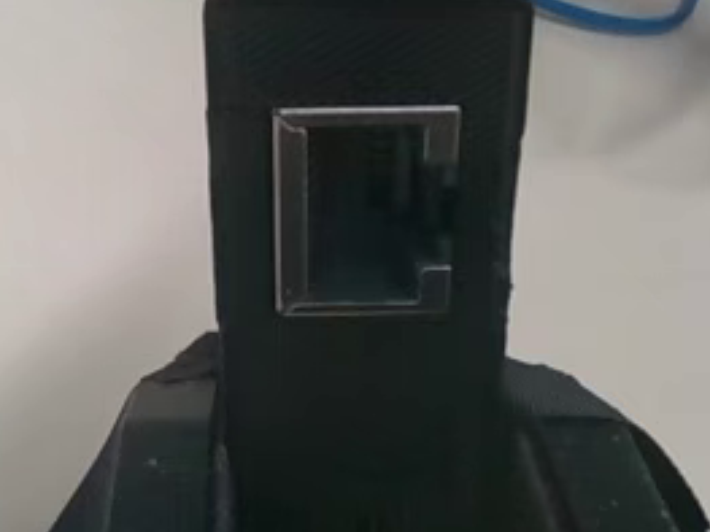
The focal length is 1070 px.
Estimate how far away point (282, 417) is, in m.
0.077
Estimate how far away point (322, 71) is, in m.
0.071
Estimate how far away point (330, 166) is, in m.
0.073
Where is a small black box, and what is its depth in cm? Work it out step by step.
Pixel: (365, 287)
Opposite edges: (217, 295), (508, 295)
Apparent span = 508 - 217 = 291 px
Real span ≈ 2.0 cm
Depth = focal length * real span / apparent span = 1070 * 2.0 / 291 = 7.4 cm
